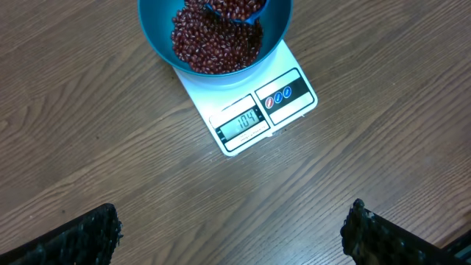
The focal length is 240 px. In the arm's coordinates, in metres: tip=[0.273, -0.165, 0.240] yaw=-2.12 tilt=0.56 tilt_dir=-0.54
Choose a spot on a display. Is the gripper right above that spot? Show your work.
Display: at (241, 123)
Going straight down, the gripper lands at: (236, 175)
Offset right in the image ~ 0.006 m
Offset up in the image ~ 0.071 m
Image right, in the arm's axes = (cos(yaw), sin(yaw)) = (cos(-2.12), sin(-2.12)) = (-0.522, -0.853)
Image up, in the arm's axes = (-sin(yaw), cos(yaw)) = (0.853, -0.522)
Move = offset right * image right + offset up * image up = 0.006 * (-0.522, -0.853) + 0.071 * (0.853, -0.522) = (0.057, -0.042) m
Target = tip + move = (0.273, -0.165) + (0.057, -0.042) = (0.330, -0.207) m
Length of the move = sqrt(0.057**2 + (-0.042)**2) = 0.071 m
Lined up (within 0.02 m)? 0.071 >= 0.02, so no
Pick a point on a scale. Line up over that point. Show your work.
Scale: at (206, 99)
Going straight down, the gripper lands at: (236, 175)
Offset right in the image ~ -0.043 m
Offset up in the image ~ 0.104 m
Image right, in the arm's axes = (cos(yaw), sin(yaw)) = (cos(-2.12), sin(-2.12)) = (-0.522, -0.853)
Image up, in the arm's axes = (-sin(yaw), cos(yaw)) = (0.853, -0.522)
Move = offset right * image right + offset up * image up = -0.043 * (-0.522, -0.853) + 0.104 * (0.853, -0.522) = (0.111, -0.018) m
Target = tip + move = (0.273, -0.165) + (0.111, -0.018) = (0.384, -0.183) m
Length of the move = sqrt(0.111**2 + (-0.018)**2) = 0.112 m
Lined up before moving (within 0.02 m)? 0.112 >= 0.02, so no
